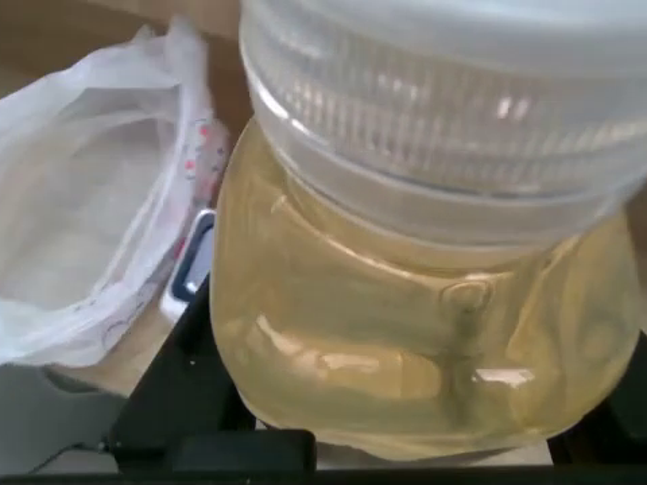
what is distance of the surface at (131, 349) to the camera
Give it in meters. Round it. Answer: 0.45 m
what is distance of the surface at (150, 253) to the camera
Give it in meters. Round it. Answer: 0.43 m
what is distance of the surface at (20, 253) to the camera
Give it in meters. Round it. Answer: 0.50 m
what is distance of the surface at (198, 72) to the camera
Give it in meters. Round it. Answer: 0.48 m
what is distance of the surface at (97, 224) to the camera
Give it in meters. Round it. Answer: 0.51 m
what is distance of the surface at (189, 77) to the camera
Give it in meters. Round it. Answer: 0.48 m
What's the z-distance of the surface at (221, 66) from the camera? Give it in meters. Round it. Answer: 0.62 m
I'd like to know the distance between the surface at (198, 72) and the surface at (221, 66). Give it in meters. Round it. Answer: 0.16 m
